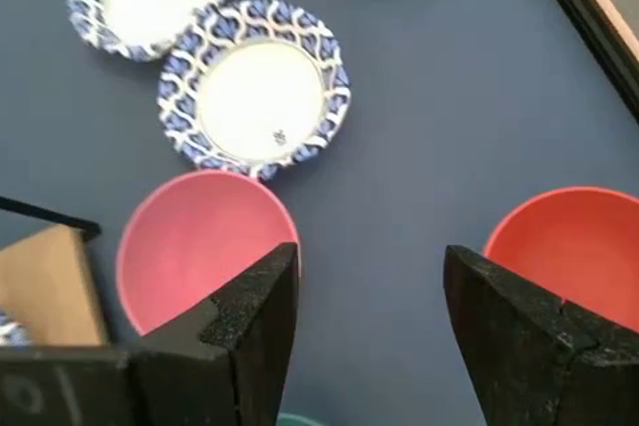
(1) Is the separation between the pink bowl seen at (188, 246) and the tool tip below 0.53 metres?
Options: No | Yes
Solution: Yes
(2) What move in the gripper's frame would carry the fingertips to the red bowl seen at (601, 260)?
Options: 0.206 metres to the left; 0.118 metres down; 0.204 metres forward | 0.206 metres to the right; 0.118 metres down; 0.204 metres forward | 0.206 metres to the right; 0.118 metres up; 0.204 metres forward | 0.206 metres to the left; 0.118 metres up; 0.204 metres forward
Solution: 0.206 metres to the right; 0.118 metres down; 0.204 metres forward
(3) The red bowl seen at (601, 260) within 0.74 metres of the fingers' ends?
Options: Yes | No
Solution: Yes
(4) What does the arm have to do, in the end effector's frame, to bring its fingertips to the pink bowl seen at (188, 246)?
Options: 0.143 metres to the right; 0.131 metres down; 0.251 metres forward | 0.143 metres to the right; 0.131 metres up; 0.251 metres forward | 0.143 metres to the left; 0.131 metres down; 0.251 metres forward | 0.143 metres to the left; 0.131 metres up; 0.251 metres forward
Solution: 0.143 metres to the left; 0.131 metres down; 0.251 metres forward
